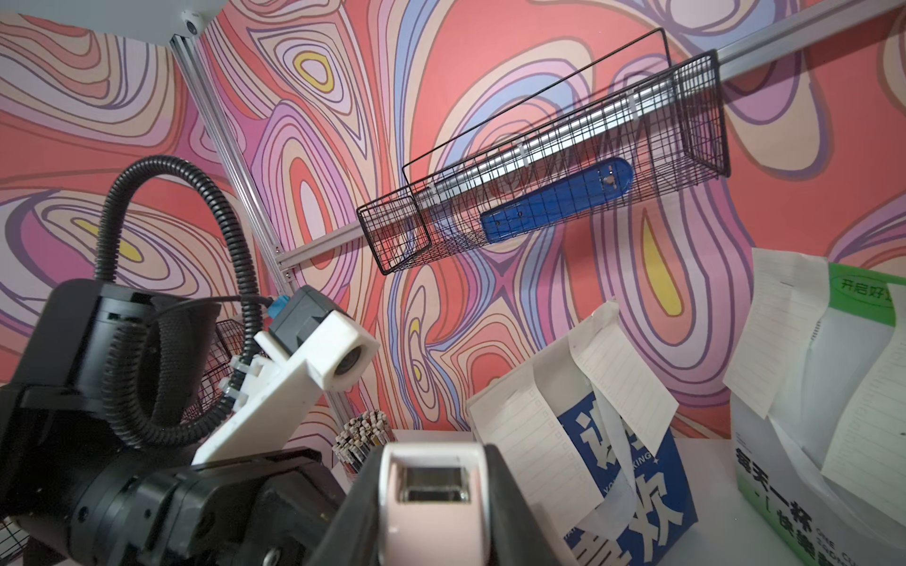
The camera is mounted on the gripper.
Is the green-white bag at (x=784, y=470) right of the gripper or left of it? right
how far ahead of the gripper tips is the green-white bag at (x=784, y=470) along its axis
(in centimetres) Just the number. 12.8
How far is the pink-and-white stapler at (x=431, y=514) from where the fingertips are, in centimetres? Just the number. 1.5
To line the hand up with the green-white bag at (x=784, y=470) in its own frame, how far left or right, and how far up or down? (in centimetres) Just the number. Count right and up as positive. (31.7, -18.6)
